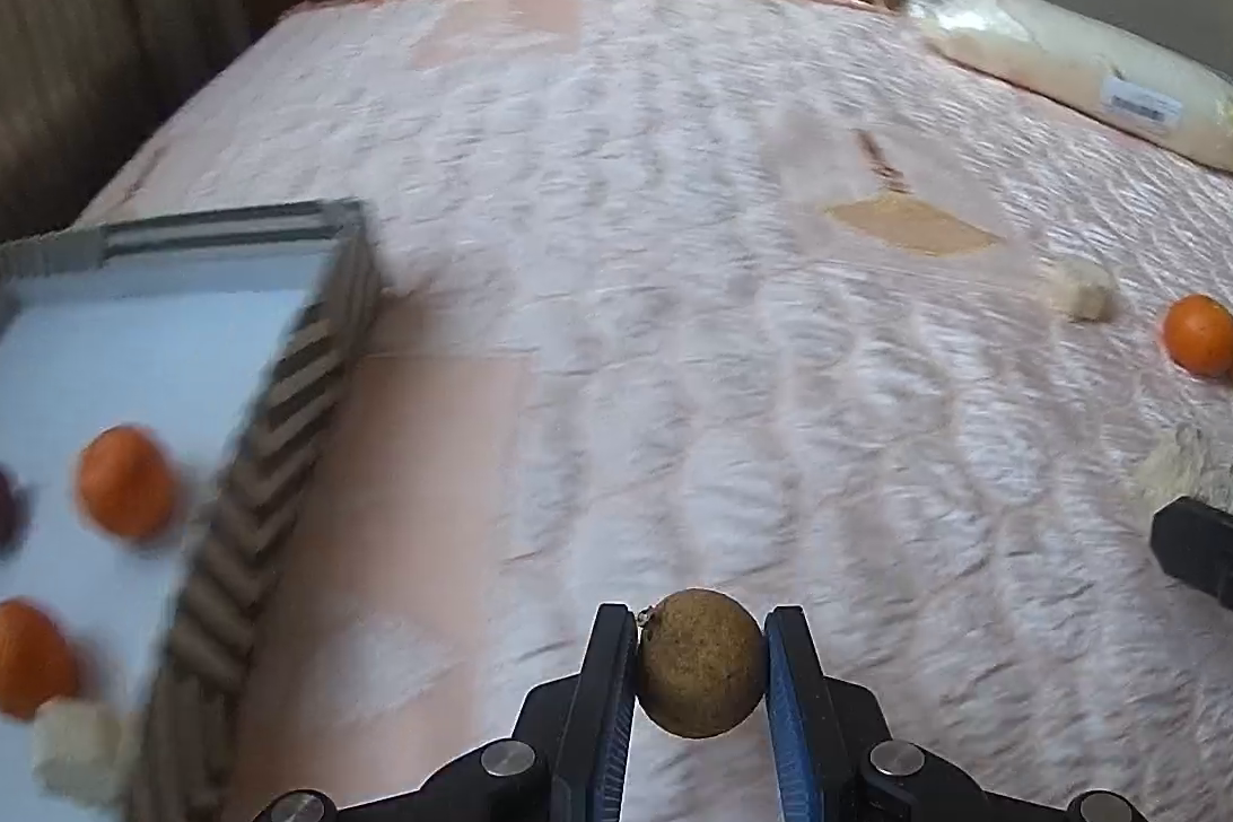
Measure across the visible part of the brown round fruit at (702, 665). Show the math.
Real size: about 2.4 cm
Edge pixels: (702, 589), (702, 737)
Size in the image = 737 - 589 = 148 px
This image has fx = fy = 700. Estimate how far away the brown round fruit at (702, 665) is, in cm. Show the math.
Distance from the camera = focal length * real size / size in the image = 700 * 2.4 / 148 = 11.4 cm
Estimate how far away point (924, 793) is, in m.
0.070
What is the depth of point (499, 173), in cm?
26.0
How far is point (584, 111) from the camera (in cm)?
29.8
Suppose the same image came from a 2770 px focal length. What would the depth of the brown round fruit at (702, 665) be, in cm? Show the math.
Distance from the camera = focal length * real size / size in the image = 2770 * 2.4 / 148 = 44.9 cm
